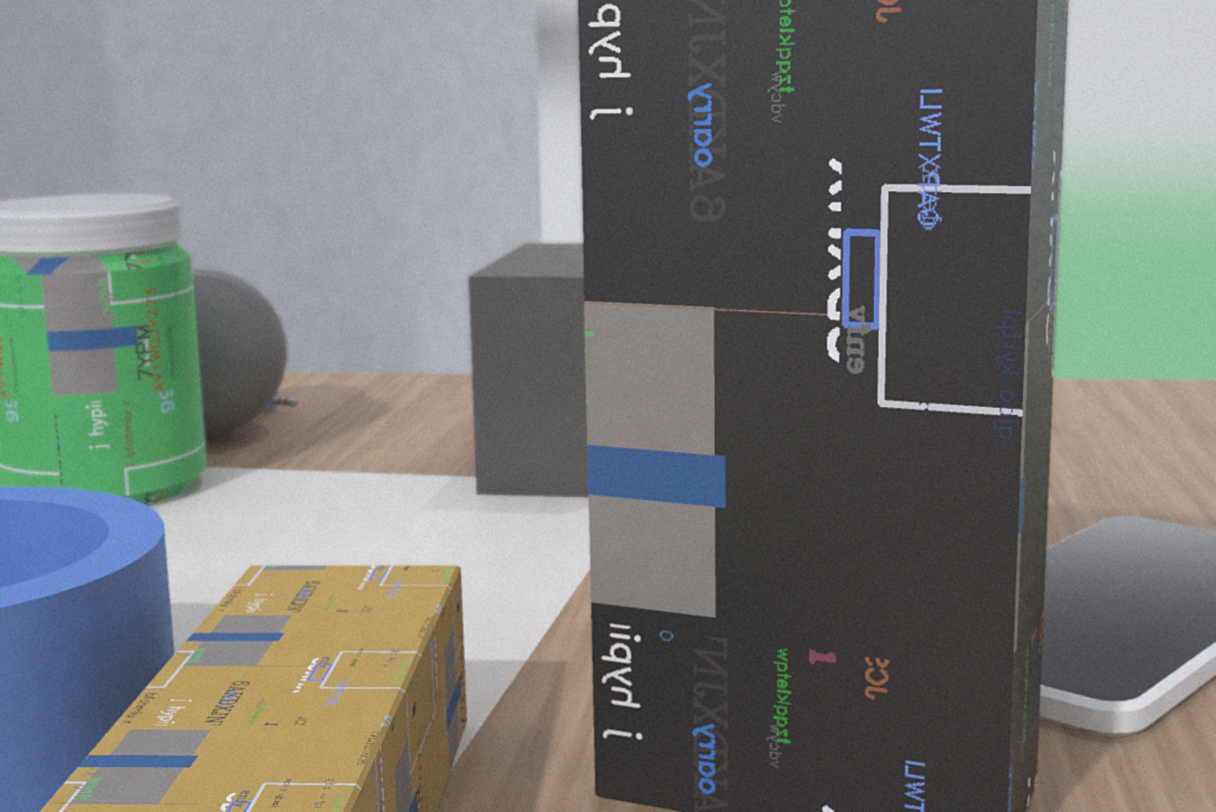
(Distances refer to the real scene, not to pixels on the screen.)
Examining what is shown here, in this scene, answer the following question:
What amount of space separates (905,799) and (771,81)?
0.444 ft

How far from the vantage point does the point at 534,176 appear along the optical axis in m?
5.725

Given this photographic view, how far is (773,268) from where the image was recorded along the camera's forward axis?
0.295 meters

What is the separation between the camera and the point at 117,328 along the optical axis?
534 millimetres

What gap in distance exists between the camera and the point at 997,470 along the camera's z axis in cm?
28.7

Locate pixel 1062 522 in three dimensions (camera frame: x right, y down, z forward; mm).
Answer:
(144, 37, 517)

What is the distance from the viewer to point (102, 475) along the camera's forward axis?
0.541m

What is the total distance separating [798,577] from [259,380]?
37.3 cm

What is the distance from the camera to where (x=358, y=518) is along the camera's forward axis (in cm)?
53.5

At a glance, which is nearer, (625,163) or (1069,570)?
(625,163)

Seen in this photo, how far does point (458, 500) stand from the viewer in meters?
0.554

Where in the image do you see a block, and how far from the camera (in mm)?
(530, 373), 548 mm

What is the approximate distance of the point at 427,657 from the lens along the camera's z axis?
1.044 ft

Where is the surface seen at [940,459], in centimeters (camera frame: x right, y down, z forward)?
(5.9, 1.0, 29.1)

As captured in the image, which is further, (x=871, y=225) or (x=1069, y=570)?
(x=1069, y=570)

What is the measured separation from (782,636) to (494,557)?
194mm

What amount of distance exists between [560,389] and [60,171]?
365.4cm
